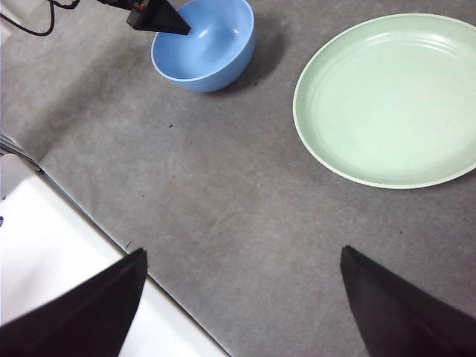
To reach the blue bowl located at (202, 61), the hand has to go left.
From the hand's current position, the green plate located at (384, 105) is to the right.
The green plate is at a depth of 13.9 inches.
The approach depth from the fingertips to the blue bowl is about 15.1 inches.
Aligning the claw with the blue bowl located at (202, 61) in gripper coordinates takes 2.2 inches left and 2.1 inches up.
